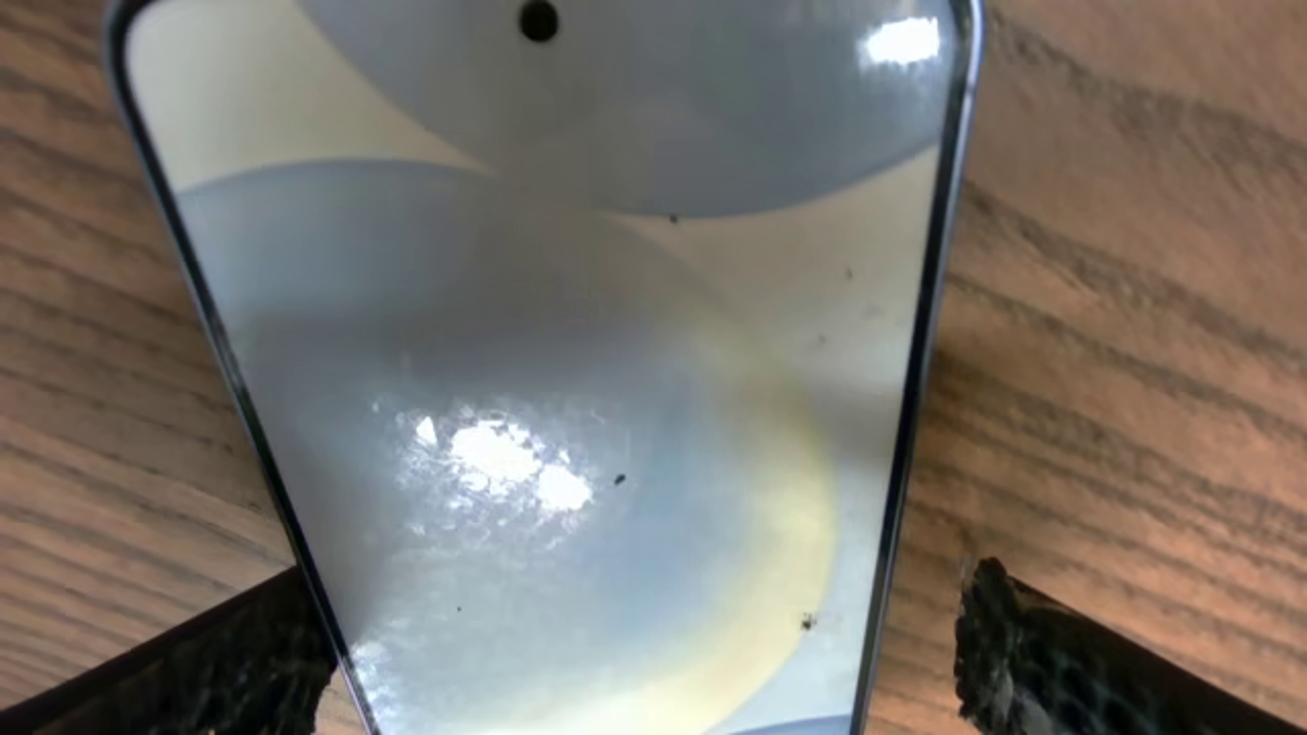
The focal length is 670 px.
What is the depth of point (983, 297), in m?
0.080
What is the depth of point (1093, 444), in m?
0.091
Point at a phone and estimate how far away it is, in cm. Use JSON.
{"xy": [560, 221], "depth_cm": 6.7}
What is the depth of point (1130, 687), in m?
0.064
